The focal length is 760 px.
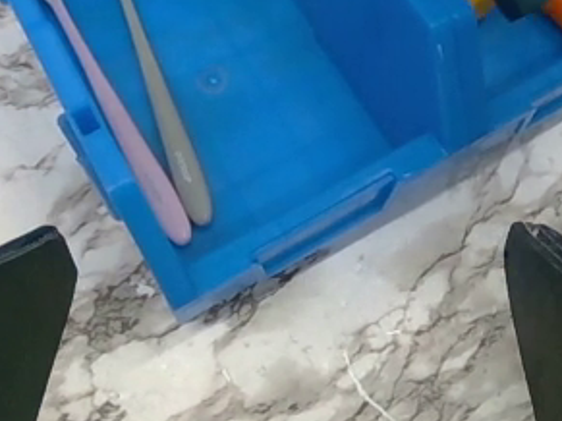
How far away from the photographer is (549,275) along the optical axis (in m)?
0.122

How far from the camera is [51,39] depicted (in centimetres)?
29.1

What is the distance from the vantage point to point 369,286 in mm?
378

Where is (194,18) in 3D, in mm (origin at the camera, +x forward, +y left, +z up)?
(420, 48, 108)

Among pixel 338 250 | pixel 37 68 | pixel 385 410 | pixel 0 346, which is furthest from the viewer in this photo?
pixel 37 68

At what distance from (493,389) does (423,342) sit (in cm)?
3.9

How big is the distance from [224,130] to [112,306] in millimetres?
105

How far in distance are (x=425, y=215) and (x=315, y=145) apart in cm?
6.8

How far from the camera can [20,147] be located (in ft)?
1.303

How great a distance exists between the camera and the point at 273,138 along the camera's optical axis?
39.8 centimetres

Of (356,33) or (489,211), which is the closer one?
(356,33)

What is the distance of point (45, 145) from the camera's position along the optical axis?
15.67 inches

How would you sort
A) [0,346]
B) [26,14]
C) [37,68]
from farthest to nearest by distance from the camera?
[37,68], [26,14], [0,346]

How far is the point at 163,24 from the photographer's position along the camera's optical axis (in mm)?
418

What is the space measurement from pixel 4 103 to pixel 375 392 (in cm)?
24.2

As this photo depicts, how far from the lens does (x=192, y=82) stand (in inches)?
16.01

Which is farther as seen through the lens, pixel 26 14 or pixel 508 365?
pixel 508 365

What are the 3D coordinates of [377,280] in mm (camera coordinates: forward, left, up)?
(379, -48, -35)

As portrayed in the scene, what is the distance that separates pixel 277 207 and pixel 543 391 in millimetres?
265

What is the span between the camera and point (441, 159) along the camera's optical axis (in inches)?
13.38

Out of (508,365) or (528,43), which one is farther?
(528,43)

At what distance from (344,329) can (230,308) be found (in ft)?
0.184

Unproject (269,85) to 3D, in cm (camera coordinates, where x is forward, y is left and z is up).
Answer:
(40.7, 0.6, 6.8)
